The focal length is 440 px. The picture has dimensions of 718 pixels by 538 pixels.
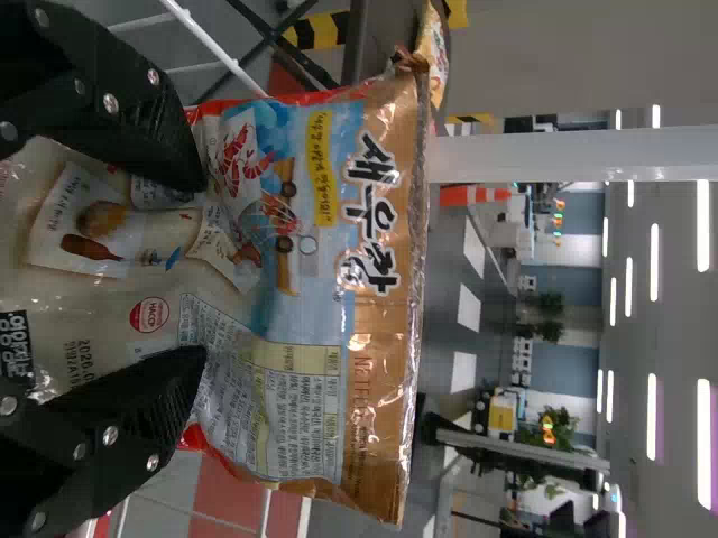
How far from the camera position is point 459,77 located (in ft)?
6.153

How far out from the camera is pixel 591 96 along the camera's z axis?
1.850m

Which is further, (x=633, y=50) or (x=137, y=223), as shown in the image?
(x=633, y=50)

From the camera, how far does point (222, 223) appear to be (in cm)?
13.8

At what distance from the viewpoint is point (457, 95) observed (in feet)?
6.487

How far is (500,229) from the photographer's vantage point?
6456mm

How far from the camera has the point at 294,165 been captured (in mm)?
123

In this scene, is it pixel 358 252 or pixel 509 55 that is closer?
pixel 358 252

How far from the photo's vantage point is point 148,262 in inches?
5.65

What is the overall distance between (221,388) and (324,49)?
2007mm

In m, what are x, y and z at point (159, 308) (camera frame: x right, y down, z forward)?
(-0.067, 0.014, 0.144)

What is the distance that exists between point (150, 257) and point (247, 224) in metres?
0.038

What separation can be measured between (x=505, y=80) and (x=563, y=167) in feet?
6.227

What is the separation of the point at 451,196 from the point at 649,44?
2.492 metres

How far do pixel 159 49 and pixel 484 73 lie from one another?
1234 millimetres

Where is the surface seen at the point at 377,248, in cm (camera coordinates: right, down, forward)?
(0.4, -0.5, 12.8)

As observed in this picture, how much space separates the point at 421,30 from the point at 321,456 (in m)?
1.265

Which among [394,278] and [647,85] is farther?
[647,85]

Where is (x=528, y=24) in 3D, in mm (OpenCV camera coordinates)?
(593, -876, 1578)

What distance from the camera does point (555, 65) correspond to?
5.659 feet

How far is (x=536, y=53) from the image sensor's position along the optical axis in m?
1.690
